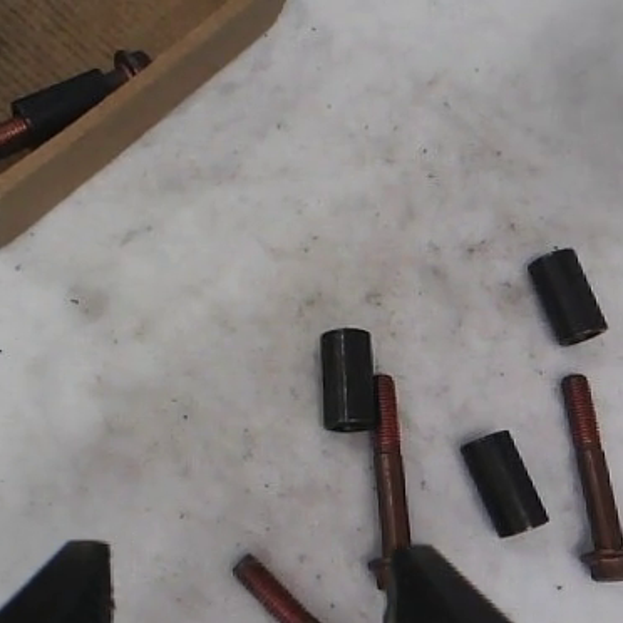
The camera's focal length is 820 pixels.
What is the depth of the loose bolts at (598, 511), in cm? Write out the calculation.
Physical span ~ 6.7 cm
Edges: (562, 398), (620, 580)
Apparent span = sqrt((620 - 562)**2 + (580 - 398)**2) = 191 px
Distance from the camera = focal length * physical span / apparent span = 820 * 6.7 / 191 = 28.8 cm
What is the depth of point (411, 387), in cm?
29.8
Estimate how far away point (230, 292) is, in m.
0.296
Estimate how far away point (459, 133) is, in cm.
33.6
